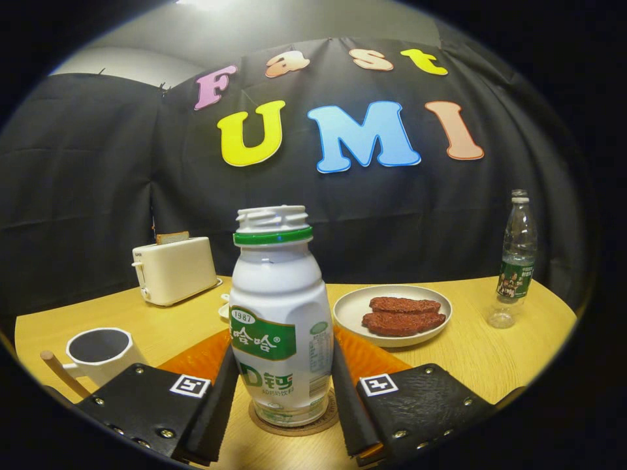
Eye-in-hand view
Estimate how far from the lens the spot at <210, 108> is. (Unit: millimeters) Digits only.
767
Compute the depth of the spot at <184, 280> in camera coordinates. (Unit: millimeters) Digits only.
462
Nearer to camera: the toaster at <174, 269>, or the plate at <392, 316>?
plate
